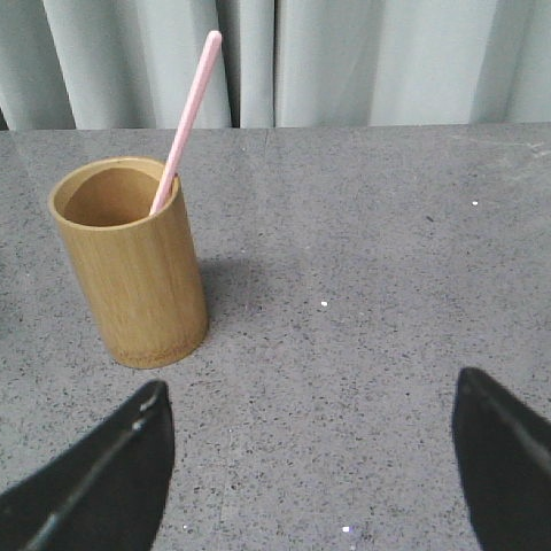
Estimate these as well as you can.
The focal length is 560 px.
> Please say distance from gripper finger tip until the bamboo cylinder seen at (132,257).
around 25.0 cm
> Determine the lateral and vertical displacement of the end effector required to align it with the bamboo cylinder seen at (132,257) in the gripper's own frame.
left by 11.0 cm, down by 4.6 cm
